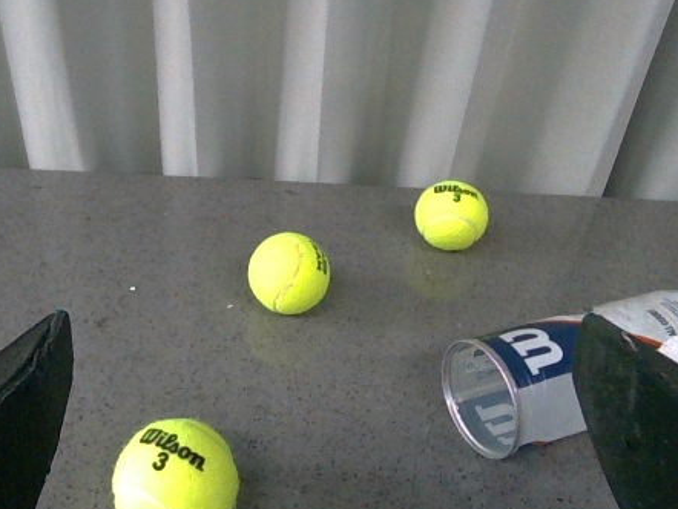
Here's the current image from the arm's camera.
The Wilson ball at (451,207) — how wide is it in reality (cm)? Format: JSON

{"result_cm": 6.8}

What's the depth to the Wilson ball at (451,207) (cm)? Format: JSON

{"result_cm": 58.1}

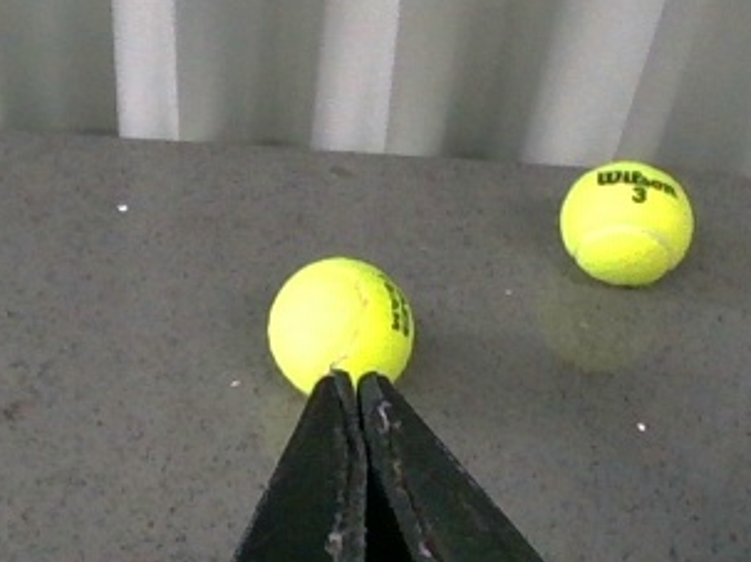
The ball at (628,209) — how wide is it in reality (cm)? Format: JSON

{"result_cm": 6.8}

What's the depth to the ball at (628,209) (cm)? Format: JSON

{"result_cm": 52.8}

